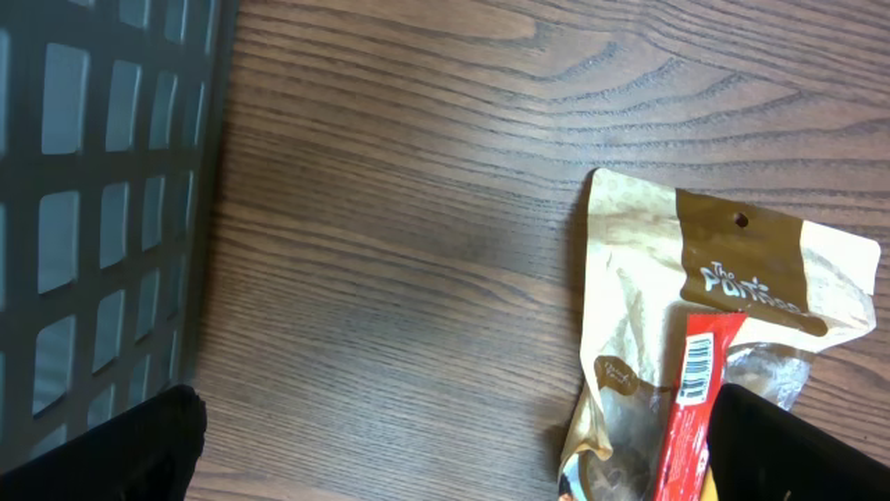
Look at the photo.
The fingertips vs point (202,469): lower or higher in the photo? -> Higher.
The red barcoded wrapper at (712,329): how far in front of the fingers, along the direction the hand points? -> 3.7 in.
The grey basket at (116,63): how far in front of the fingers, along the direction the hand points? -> 3.2 in.
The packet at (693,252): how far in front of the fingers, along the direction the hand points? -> 4.7 in.
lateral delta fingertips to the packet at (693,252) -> 4.6 in right.
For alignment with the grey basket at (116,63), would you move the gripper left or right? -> Left.
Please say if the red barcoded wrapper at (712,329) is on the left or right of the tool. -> Right.
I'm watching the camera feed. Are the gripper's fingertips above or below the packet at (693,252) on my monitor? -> Below.
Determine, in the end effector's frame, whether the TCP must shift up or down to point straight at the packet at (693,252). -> Down.
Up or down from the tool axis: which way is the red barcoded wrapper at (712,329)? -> Down.
